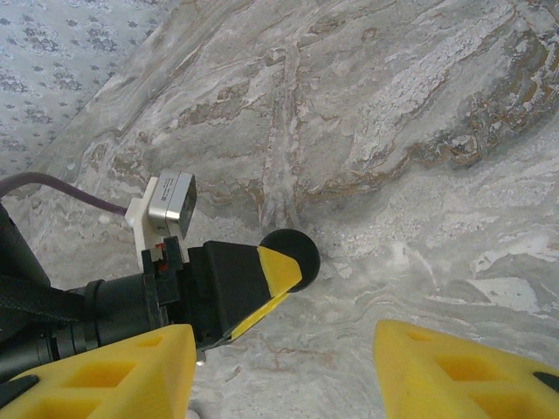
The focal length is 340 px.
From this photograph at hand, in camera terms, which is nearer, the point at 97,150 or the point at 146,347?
the point at 146,347

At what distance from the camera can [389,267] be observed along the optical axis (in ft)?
0.83

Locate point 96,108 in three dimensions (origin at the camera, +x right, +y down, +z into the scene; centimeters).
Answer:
(-32.4, -17.6, 59.4)

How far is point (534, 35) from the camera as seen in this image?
0.23 m

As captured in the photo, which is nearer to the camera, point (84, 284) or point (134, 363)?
point (134, 363)

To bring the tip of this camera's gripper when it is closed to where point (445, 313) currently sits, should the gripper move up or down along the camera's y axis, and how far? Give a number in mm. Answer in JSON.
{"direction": "down", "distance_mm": 35}

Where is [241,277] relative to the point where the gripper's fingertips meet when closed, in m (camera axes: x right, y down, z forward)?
(-0.024, 0.003, 0.101)

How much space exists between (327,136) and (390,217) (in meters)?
0.10

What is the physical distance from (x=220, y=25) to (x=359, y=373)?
41.9 centimetres

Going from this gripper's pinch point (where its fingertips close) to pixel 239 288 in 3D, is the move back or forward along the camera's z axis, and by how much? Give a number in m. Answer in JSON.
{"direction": "forward", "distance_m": 0.097}

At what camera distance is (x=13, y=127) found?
0.67 m

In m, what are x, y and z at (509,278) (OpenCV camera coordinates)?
(0.142, 0.043, 0.210)

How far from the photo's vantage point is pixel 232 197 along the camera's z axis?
0.36m

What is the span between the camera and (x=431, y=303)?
23.3 cm

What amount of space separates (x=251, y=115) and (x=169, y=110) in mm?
155

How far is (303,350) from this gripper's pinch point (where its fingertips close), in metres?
0.21

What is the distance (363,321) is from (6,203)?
2.858ft

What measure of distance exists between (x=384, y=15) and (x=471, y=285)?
0.23 metres

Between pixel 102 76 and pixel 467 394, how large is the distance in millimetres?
705

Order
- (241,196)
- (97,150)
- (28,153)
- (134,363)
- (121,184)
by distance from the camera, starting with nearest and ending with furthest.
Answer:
(134,363)
(241,196)
(121,184)
(97,150)
(28,153)

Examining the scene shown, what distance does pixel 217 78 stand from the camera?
413 mm

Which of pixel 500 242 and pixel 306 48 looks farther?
pixel 306 48

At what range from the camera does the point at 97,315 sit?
172 mm

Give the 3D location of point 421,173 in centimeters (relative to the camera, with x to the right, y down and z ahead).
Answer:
(10.4, -2.7, 25.3)

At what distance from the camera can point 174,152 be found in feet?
1.43

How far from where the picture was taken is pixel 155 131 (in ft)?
1.54

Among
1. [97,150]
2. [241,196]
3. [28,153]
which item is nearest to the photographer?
[241,196]
